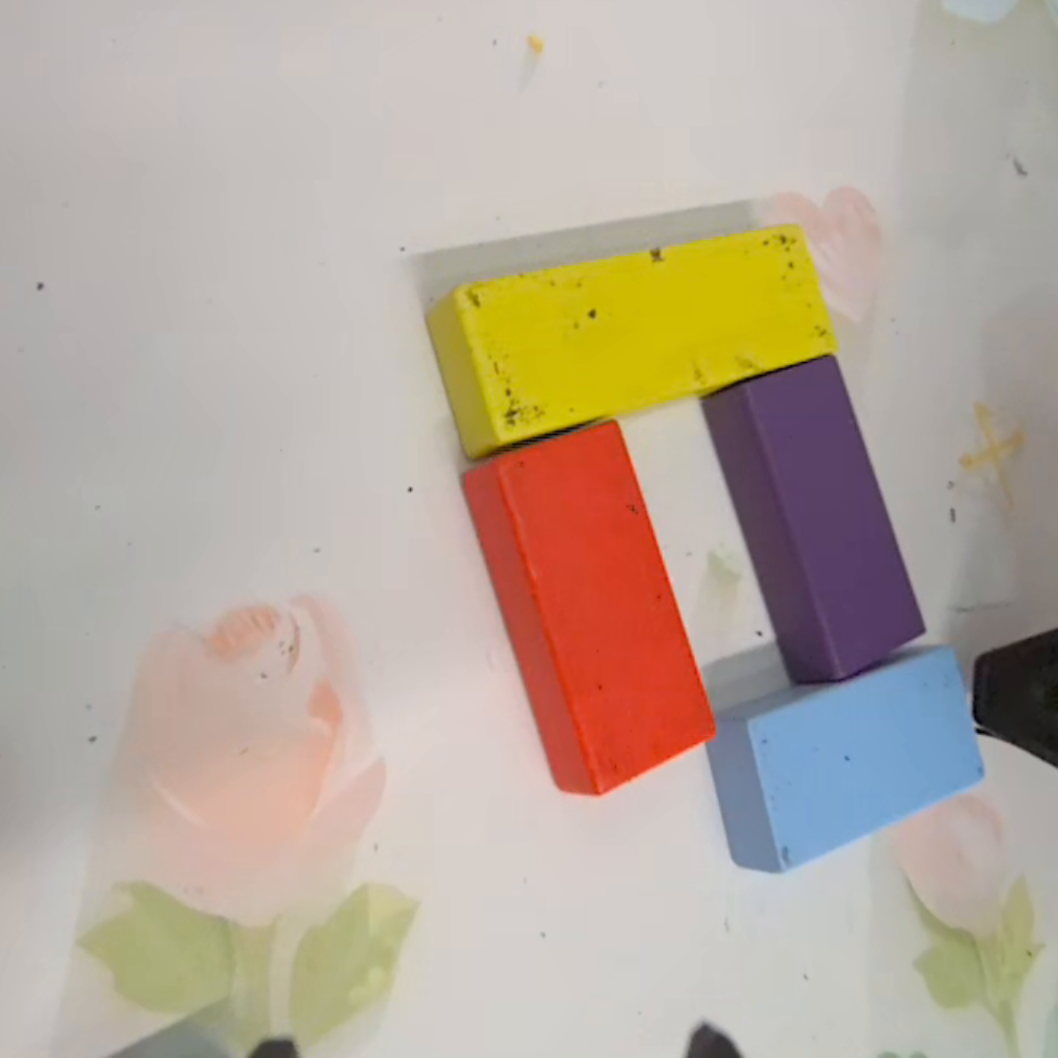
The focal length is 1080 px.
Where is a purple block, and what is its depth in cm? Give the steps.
Pixel: (786, 434)
Edges: (765, 374), (863, 669)
Span in pixels = sqrt((863 - 765)^2 + (669 - 374)^2) = 311 px
Real span: about 6.1 cm
Distance from the camera = focal length * real span / span in pixels = 1080 * 6.1 / 311 = 21.2 cm
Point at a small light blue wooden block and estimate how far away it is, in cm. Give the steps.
Pixel: (829, 761)
Edges: (817, 686), (872, 831)
Span in pixels = sqrt((872 - 817)^2 + (831 - 686)^2) = 155 px
Real span: about 3.0 cm
Distance from the camera = focal length * real span / span in pixels = 1080 * 3.0 / 155 = 20.9 cm
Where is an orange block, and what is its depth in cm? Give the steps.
Pixel: (562, 520)
Edges: (509, 635), (669, 585)
Span in pixels = sqrt((669 - 509)^2 + (635 - 585)^2) = 168 px
Real span: about 3.2 cm
Distance from the camera = focal length * real span / span in pixels = 1080 * 3.2 / 168 = 20.6 cm
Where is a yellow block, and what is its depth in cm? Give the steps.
Pixel: (562, 348)
Edges: (611, 258), (652, 406)
Span in pixels = sqrt((652 - 611)^2 + (406 - 258)^2) = 154 px
Real span: about 2.9 cm
Distance from the camera = focal length * real span / span in pixels = 1080 * 2.9 / 154 = 20.3 cm
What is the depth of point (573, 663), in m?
0.19
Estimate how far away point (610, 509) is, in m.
0.20
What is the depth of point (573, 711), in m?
0.19
